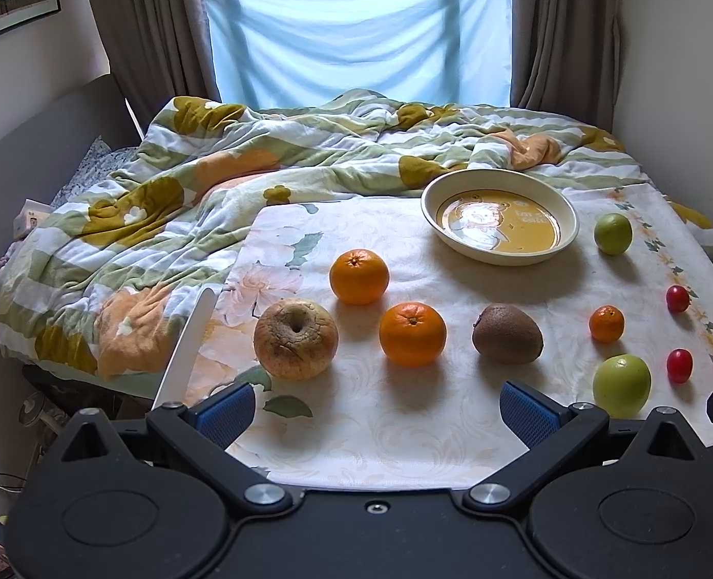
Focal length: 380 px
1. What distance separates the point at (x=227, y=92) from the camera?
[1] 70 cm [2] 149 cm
2
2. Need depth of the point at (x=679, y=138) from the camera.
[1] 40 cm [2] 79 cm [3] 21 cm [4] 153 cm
2
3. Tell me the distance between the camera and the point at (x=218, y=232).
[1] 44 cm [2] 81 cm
2
